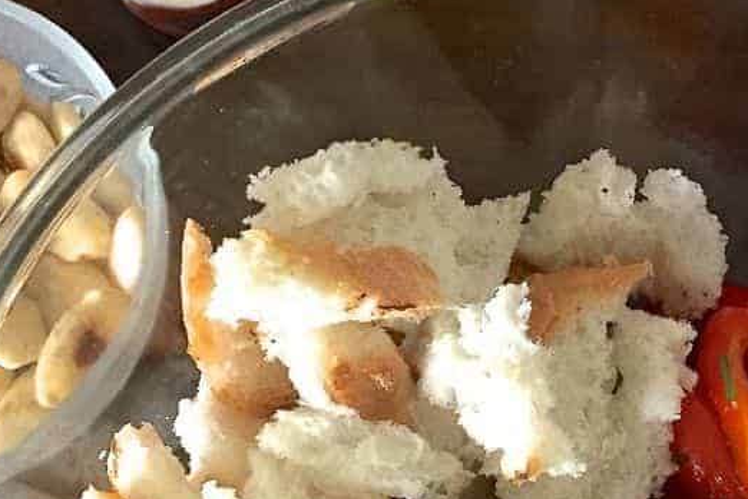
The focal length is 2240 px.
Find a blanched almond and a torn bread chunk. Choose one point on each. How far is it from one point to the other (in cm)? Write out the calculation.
Blanched almond: at (78, 344), depth ~ 37.5 cm
Torn bread chunk: at (393, 211), depth ~ 36.0 cm
Offset in the image plane ~ 5.8 cm
Depth offset = 37.5 - 36.0 = 1.5 cm
Straight-line distance = sqrt(offset in the image plane**2 + depth offset**2) = sqrt(5.8**2 + 1.5**2) = 6.0 cm
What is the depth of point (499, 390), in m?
0.345
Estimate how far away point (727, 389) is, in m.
0.366
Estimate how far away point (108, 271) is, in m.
0.381
